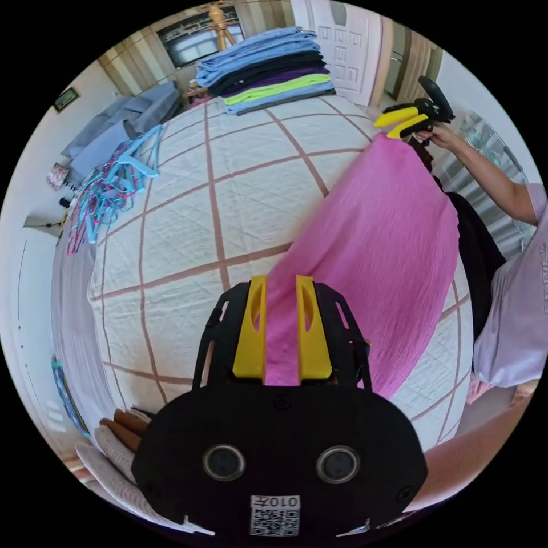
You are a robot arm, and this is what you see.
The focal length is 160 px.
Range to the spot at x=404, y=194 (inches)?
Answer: 8.7 inches
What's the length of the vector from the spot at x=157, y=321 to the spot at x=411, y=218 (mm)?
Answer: 508 millimeters
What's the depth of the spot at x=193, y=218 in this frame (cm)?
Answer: 28.0 centimeters
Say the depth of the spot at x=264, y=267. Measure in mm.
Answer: 244 millimeters
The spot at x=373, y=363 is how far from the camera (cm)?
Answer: 19.1 centimeters
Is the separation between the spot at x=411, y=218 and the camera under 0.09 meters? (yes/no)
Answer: no
